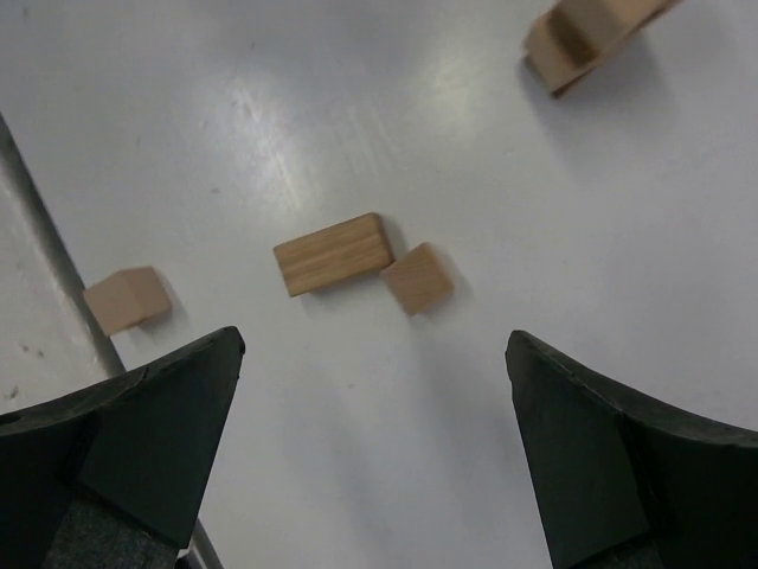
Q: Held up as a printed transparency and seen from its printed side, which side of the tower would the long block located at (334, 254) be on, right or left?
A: Left.
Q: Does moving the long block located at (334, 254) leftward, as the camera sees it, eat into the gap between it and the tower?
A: No.
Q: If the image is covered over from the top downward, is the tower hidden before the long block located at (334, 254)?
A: Yes.
